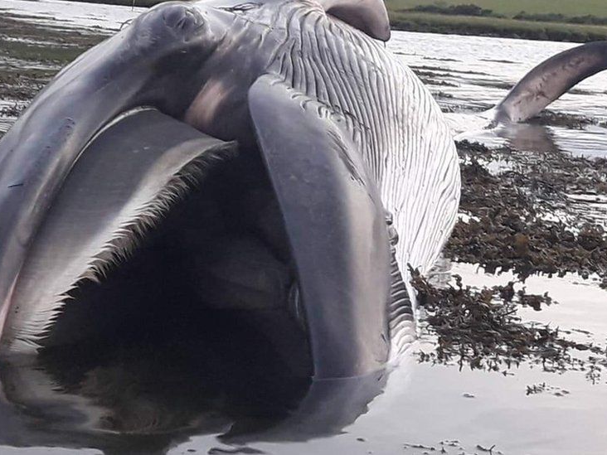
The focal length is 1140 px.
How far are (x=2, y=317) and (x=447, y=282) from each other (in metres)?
3.24

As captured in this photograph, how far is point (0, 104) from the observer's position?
14.3 m

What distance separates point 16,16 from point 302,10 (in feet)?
127

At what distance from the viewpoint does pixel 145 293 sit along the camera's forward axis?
5.27 meters

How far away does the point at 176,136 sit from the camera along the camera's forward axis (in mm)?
4790

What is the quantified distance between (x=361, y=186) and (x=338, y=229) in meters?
0.31

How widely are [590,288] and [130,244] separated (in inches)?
132

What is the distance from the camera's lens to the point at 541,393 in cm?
461

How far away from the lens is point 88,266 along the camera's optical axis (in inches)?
168

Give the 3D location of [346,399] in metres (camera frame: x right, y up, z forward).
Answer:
(0.15, -0.62, 4.10)

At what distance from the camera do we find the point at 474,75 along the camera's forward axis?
2960 centimetres

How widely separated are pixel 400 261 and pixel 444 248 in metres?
2.35

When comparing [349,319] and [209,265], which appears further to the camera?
[209,265]

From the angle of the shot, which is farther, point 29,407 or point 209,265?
point 209,265

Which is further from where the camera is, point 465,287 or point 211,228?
point 465,287

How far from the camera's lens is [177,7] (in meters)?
5.03

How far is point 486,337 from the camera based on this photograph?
543cm

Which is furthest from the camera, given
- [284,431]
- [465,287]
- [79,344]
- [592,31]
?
[592,31]

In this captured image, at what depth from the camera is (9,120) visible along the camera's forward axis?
12543 mm

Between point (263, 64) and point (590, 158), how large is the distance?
9.38 meters

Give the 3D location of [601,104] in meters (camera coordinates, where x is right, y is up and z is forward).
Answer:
(6.12, 2.52, 23.43)

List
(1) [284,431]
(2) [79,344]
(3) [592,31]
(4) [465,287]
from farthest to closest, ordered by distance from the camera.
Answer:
(3) [592,31], (4) [465,287], (2) [79,344], (1) [284,431]

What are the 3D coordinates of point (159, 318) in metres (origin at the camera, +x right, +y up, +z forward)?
(-0.66, -0.42, 5.16)
